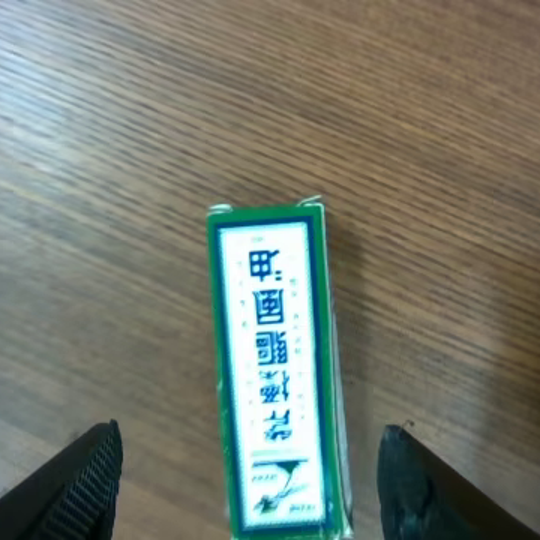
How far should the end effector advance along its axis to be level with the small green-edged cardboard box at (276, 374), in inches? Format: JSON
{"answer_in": 1.3}
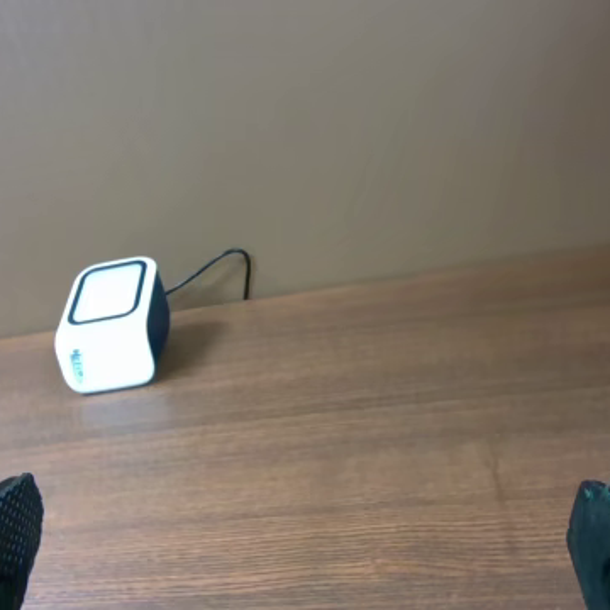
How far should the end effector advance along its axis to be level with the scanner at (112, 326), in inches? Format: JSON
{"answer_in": 14.7}
